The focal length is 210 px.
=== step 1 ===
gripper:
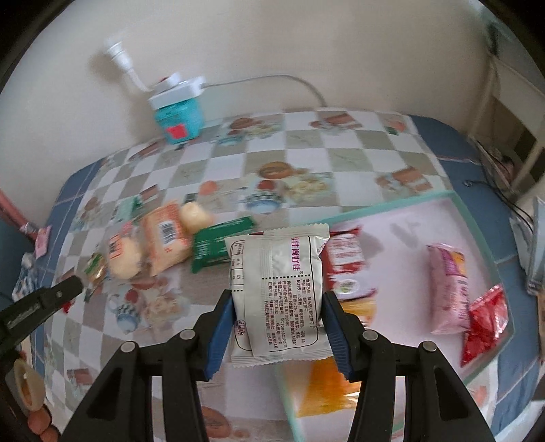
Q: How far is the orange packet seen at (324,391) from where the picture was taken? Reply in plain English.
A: The z-distance from the camera to the orange packet seen at (324,391) is 128 millimetres.
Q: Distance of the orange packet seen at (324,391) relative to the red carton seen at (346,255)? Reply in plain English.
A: As the crow flies, the red carton seen at (346,255) to the orange packet seen at (324,391) is 126 millimetres.
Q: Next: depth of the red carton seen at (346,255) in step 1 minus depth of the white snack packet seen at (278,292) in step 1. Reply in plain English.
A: Depth-wise, the red carton seen at (346,255) in step 1 exceeds the white snack packet seen at (278,292) in step 1 by 87 millimetres.
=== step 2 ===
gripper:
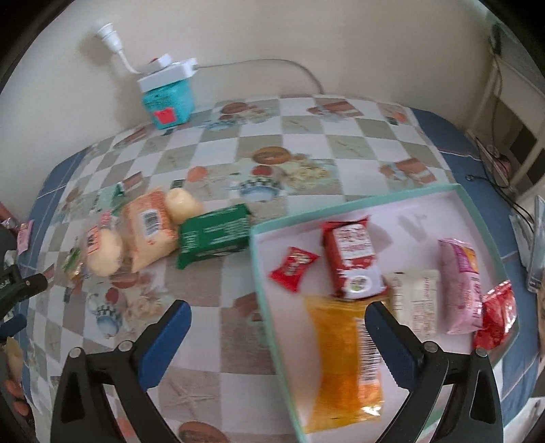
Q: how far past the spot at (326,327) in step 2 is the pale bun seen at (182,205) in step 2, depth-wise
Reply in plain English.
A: The depth offset of the pale bun seen at (182,205) in step 2 relative to the spot at (326,327) in step 2 is 65 millimetres.
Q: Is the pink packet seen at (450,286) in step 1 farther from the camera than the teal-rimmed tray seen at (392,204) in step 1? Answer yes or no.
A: no
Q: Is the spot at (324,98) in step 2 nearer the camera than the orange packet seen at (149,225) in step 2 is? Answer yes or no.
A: no
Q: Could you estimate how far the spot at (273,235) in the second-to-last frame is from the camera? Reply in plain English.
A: The spot at (273,235) in the second-to-last frame sits 123 millimetres from the camera.
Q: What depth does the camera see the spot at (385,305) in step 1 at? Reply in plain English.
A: The spot at (385,305) in step 1 sits 190 millimetres from the camera.
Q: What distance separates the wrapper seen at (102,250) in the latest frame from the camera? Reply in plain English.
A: Along the camera's viewing axis, the wrapper seen at (102,250) in the latest frame is 171 millimetres out.
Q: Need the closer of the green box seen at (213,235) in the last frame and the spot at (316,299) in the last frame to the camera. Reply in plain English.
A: Weighing the green box seen at (213,235) in the last frame against the spot at (316,299) in the last frame for camera distance, the nearer is the spot at (316,299) in the last frame.
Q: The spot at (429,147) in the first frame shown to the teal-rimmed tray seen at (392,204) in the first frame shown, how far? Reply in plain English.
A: Between the spot at (429,147) in the first frame shown and the teal-rimmed tray seen at (392,204) in the first frame shown, the distance is 234 millimetres.
